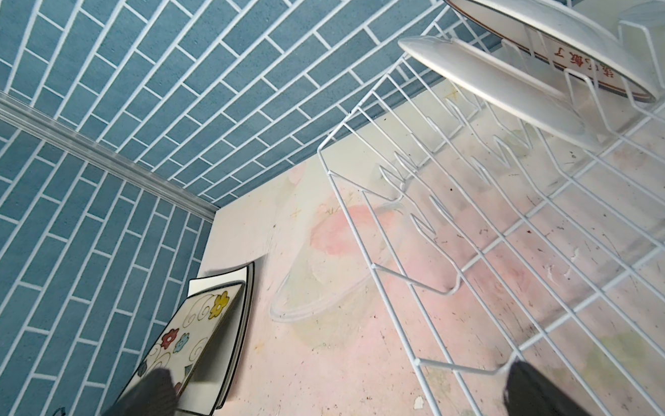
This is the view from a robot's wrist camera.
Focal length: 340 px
**Question:** How far away does point (55, 135) sit from the point where this was shot?
1: 34cm
2: 71cm
3: 16cm
**Answer:** 2

**Question:** Give me the depth of point (647, 212).
1: 28cm
2: 56cm
3: 39cm
4: 79cm
**Answer:** 1

**Question:** Which is more close to camera, point (112, 415) or point (426, 152)?
1: point (112, 415)
2: point (426, 152)
**Answer:** 1

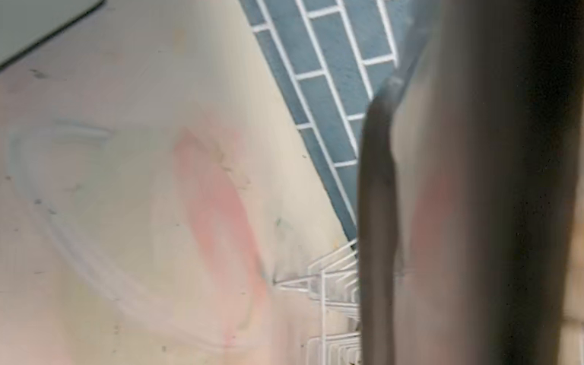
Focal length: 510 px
**Question:** How far away does point (265, 350) sit from the point where this was shot?
1: 48cm
2: 76cm
**Answer:** 1

**Question:** Give me the depth of point (251, 273).
1: 48cm
2: 24cm
**Answer:** 1

**Question:** Which is more close to camera, point (268, 113) or point (547, 358)?
1: point (268, 113)
2: point (547, 358)
**Answer:** 2

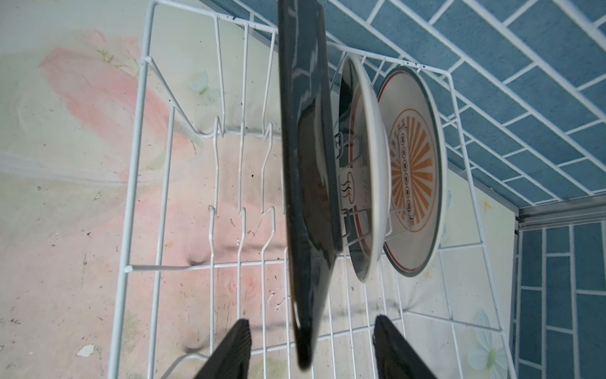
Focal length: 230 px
**Question:** How far away does point (76, 204) sit from the point where this was shot?
1: 24cm
2: 50cm
**Answer:** 1

**Question:** Give me the depth of point (449, 30).
1: 15cm
2: 28cm
**Answer:** 2

**Question:** Which is more close to camera, point (225, 323) or point (261, 4)?
1: point (261, 4)
2: point (225, 323)
**Answer:** 2

